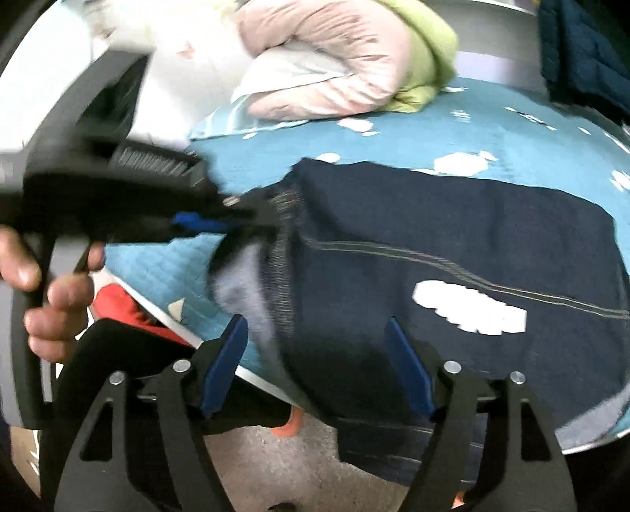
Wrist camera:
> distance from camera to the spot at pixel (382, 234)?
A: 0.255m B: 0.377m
A
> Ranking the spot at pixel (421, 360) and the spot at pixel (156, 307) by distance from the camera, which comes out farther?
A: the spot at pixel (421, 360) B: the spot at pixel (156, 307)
B
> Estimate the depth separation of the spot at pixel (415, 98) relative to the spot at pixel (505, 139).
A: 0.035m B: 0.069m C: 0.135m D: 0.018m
C
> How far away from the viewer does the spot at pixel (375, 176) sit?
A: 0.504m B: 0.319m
B
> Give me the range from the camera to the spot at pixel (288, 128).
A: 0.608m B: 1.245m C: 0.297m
A
